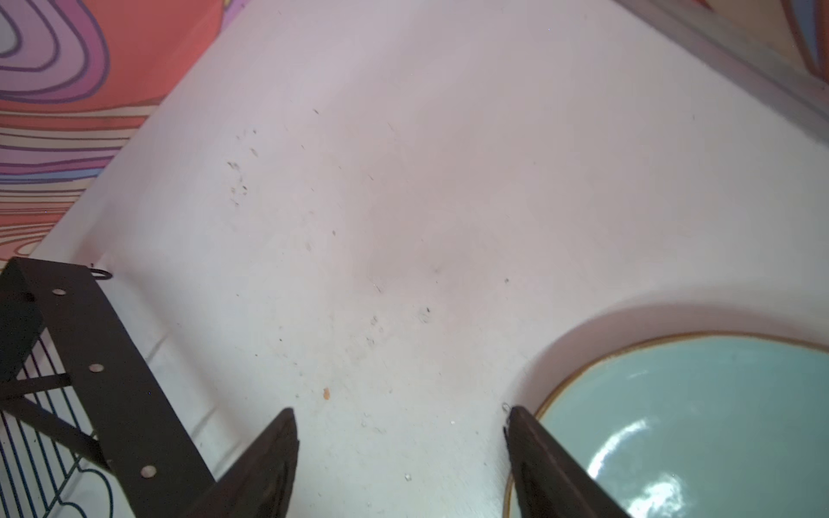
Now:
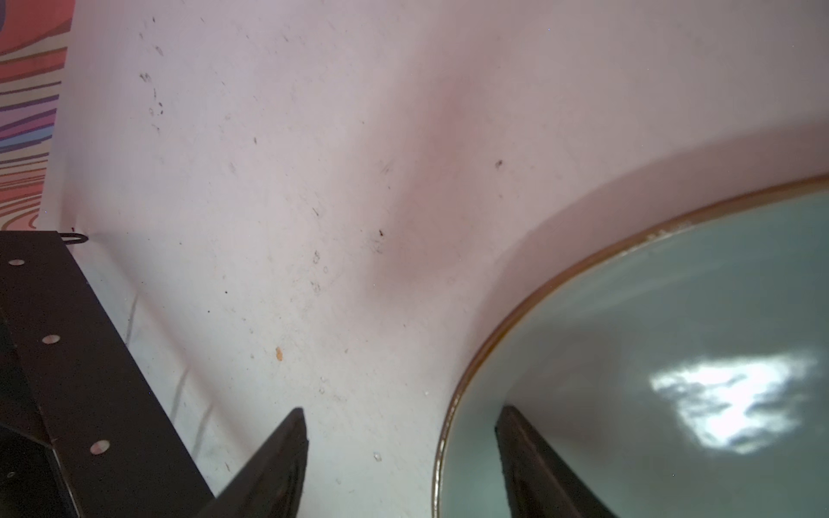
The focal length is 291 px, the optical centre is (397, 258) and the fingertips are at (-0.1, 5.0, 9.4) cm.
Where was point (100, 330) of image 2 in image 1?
[135, 364]
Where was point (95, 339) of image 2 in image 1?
[131, 372]
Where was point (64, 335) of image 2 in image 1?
[105, 365]
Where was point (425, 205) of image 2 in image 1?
[461, 297]
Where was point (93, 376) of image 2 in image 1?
[134, 406]
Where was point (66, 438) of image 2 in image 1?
[119, 460]
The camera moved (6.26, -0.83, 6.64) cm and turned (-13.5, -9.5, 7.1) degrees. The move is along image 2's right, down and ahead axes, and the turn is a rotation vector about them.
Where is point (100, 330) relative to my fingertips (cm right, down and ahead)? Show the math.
Match in image 1: (135, 364)
Lens distortion: small
Corrected for the turn = (135, 364) rotated by (13.5, 9.5, -7.1) degrees = (232, 307)
Parallax in x = 232 - 100 = 132 px
Pixels from centre = 232 - 397 = -165 px
Depth = (focal length * move right - pixels from centre * move ahead) / parallax = (291 * 6.26 - (-165) * 6.64) / 132 = (1821.66 - (-1095.6)) / 132 = 2917.26 / 132 = 22.1 cm
Right of the camera ~ -22.6 cm
Down from the camera ~ 5.1 cm
From the fingertips = (right, down, depth) - fingertips = (-22.6, 5.1, 22.1) - (-0.1, 5.0, 9.4) = (-22.5, 0.1, 12.7) cm
If I closed now, would that point be between the fingertips? no
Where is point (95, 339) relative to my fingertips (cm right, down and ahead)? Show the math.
Match in image 1: (131, 372)
Lens distortion: small
Corrected for the turn = (131, 372) rotated by (13.5, 9.5, -7.1) degrees = (231, 313)
Parallax in x = 231 - 95 = 136 px
Pixels from centre = 231 - 397 = -166 px
Depth = (focal length * move right - pixels from centre * move ahead) / parallax = (291 * 6.26 - (-166) * 6.64) / 136 = (1821.66 - (-1102.24)) / 136 = 2923.9 / 136 = 21.5 cm
Right of the camera ~ -22.4 cm
Down from the camera ~ 5.6 cm
From the fingertips = (right, down, depth) - fingertips = (-22.4, 5.6, 21.5) - (-0.1, 5.0, 9.4) = (-22.3, 0.6, 12.1) cm
If I closed now, would that point be between the fingertips? no
